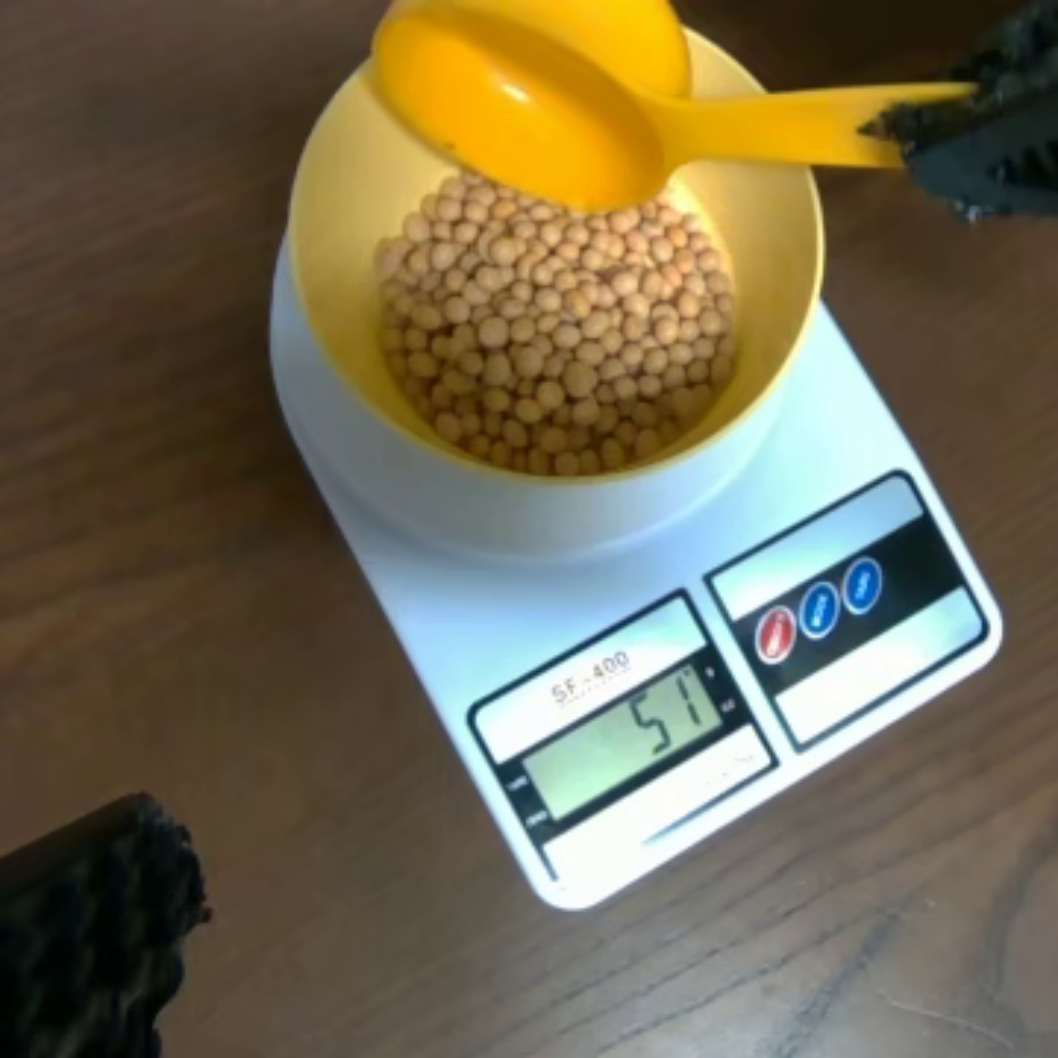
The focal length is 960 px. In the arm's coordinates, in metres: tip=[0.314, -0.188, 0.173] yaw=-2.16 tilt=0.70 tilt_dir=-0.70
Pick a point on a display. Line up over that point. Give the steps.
Display: pixel (627, 733)
Going straight down, the gripper lands at: (583, 803)
Offset right in the picture ≈ 0.012 m
Offset up in the picture ≈ 0.018 m
Picture right, in the arm's axes = (cos(yaw), sin(yaw)) = (cos(-2.16), sin(-2.16)) = (-0.556, -0.831)
Picture up, in the arm's axes = (-sin(yaw), cos(yaw)) = (0.831, -0.556)
Move = offset right × picture right + offset up × picture up = 0.012 × (-0.556, -0.831) + 0.018 × (0.831, -0.556) = (0.008, -0.020) m
Goal = tip + move = (0.314, -0.188) + (0.008, -0.020) = (0.322, -0.208) m
Distance to move = √(0.008² + (-0.020)²) = 0.022 m
Lined up before moving (within 0.02 m)? 0.022 ≥ 0.02, so no
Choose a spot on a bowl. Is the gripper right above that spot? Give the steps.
Bowl: pixel (786, 280)
Going straight down, the gripper lands at: (583, 803)
Offset right in the picture ≈ 0.044 m
Offset up in the picture ≈ 0.123 m
Picture right, in the arm's axes = (cos(yaw), sin(yaw)) = (cos(-2.16), sin(-2.16)) = (-0.556, -0.831)
Picture up, in the arm's axes = (-sin(yaw), cos(yaw)) = (0.831, -0.556)
Move = offset right × picture right + offset up × picture up = 0.044 × (-0.556, -0.831) + 0.123 × (0.831, -0.556) = (0.078, -0.105) m
Goal = tip + move = (0.314, -0.188) + (0.078, -0.105) = (0.392, -0.293) m
Distance to move = √(0.078² + (-0.105)²) = 0.131 m
Lined up (within 0.02 m)? 0.131 ≥ 0.02, so no
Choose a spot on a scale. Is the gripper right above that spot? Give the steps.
Scale: pixel (407, 601)
Going straight down, the gripper lands at: (583, 803)
Offset right in the picture ≈ -0.047 m
Offset up in the picture ≈ 0.050 m
Picture right, in the arm's axes = (cos(yaw), sin(yaw)) = (cos(-2.16), sin(-2.16)) = (-0.556, -0.831)
Picture up, in the arm's axes = (-sin(yaw), cos(yaw)) = (0.831, -0.556)
Move = offset right × picture right + offset up × picture up = -0.047 × (-0.556, -0.831) + 0.050 × (0.831, -0.556) = (0.068, 0.011) m
Goal = tip + move = (0.314, -0.188) + (0.068, 0.011) = (0.382, -0.177) m
Distance to move = √(0.068² + 0.011²) = 0.069 m
Lined up (within 0.02 m)? 0.069 ≥ 0.02, so no
